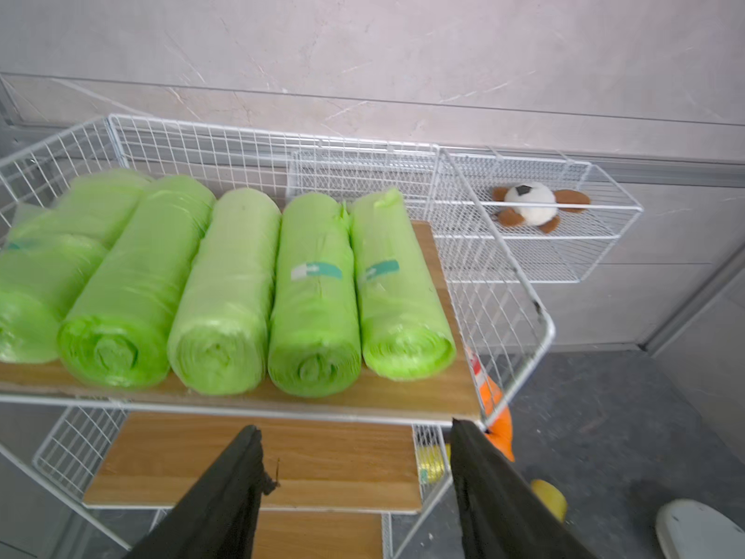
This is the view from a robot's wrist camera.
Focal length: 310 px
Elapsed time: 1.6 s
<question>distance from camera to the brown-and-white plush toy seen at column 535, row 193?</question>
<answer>39.4 centimeters</answer>
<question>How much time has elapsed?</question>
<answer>The elapsed time is 1.6 s.</answer>
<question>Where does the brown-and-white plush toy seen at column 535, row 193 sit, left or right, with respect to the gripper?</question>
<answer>Right</answer>
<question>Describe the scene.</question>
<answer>A white wire rack with wooden boards stands against a pale tiled wall, holding a row of green plastic rolls on its top shelf. A small plush toy lies in a wire basket to the right, and orange and yellow items are partly visible lower down. Two dark gripper fingers reach in from the bottom edge.</answer>
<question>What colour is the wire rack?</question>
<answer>White</answer>
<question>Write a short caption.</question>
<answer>A gripper faces a wire rack lined with rolls of plastic bags.</answer>
